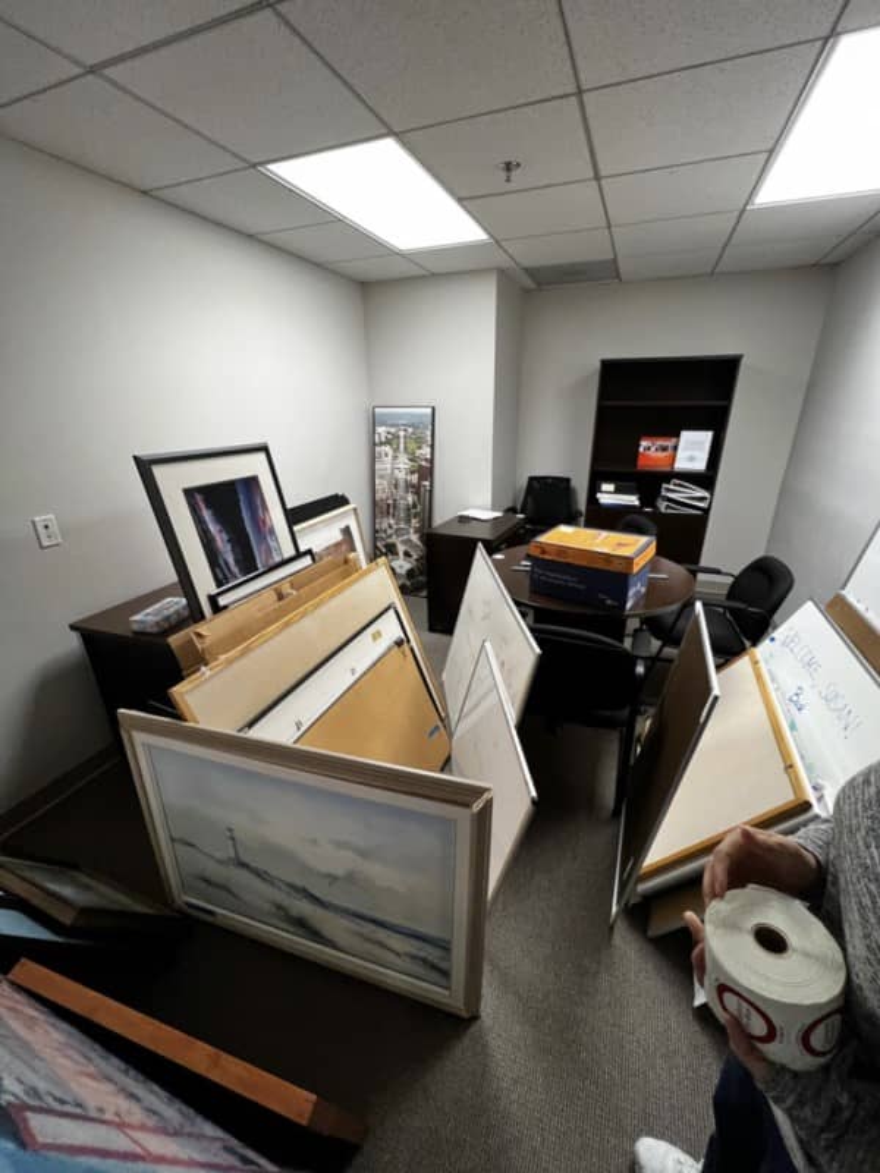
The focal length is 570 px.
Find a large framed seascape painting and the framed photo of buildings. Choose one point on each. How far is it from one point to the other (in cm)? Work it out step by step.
Large framed seascape painting: pixel (323, 855), depth ≈ 133.0 cm
Framed photo of buildings: pixel (404, 490), depth ≈ 385.3 cm
Offset in the image plane ≈ 127.9 cm
Depth offset = 385.3 - 133.0 = 252.3 cm
Straight-line distance = √(offset in the image plane² + depth offset²) = √(127.9² + 252.3²) = 282.9 cm
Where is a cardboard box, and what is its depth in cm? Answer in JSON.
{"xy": [594, 549], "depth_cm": 214.5}
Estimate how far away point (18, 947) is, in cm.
128.7
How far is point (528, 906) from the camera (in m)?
1.68
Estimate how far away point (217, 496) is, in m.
2.16
